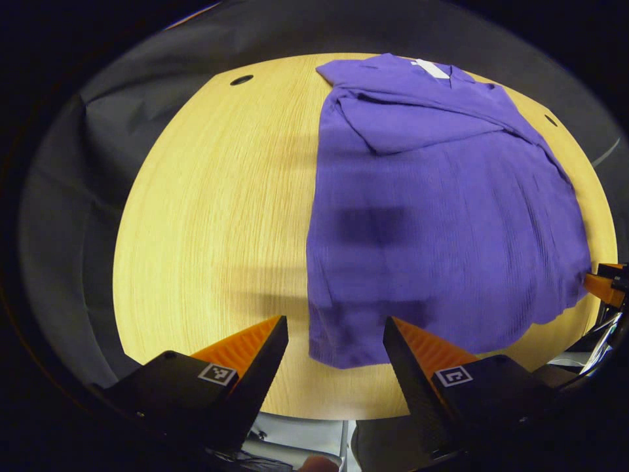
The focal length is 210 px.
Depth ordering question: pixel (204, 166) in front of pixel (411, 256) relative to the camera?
no

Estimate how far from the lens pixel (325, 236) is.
about 18.4 cm

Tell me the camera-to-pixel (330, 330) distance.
about 15.8 cm

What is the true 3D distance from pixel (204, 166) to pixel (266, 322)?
about 23.9 cm

